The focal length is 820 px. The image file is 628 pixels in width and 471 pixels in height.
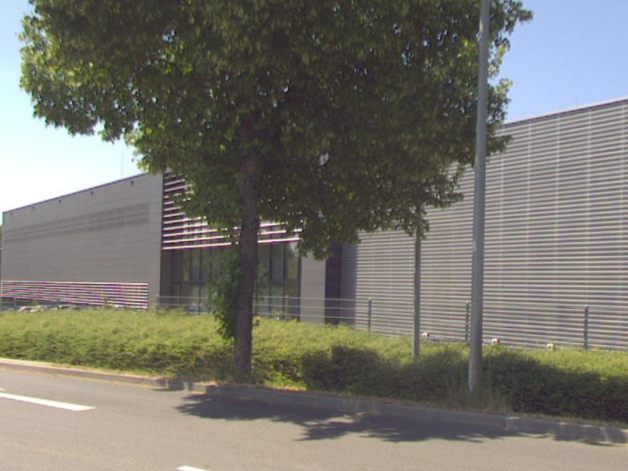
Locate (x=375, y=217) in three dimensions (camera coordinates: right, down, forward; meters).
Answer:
(1.15, -0.31, 15.16)

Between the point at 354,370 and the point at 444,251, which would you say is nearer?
the point at 354,370

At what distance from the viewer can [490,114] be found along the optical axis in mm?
9856

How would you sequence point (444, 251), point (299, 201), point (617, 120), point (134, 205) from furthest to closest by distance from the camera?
point (134, 205), point (444, 251), point (617, 120), point (299, 201)

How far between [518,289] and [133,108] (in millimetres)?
18996

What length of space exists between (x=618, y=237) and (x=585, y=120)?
3.93 m

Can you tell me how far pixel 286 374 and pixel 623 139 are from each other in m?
14.4

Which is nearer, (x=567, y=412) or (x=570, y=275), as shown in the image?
(x=567, y=412)

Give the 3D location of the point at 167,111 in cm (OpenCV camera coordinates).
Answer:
(-234, -193, 1329)

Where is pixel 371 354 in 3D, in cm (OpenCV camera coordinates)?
(114, 228, 1608)

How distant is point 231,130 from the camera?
42.0 ft

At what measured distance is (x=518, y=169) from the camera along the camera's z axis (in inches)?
1134

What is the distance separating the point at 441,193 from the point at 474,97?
344cm

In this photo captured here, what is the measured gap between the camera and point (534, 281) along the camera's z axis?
91.1ft

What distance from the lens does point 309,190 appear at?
13.7 meters

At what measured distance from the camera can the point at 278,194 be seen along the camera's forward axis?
1538 centimetres

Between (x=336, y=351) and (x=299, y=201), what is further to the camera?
(x=336, y=351)

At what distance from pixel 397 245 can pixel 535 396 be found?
21.1 m

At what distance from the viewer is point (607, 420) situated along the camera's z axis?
1212cm

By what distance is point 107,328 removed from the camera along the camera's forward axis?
21.5 meters

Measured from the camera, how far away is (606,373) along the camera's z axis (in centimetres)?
1269

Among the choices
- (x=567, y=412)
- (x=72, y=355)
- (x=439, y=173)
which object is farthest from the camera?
(x=72, y=355)

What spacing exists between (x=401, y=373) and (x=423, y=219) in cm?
328
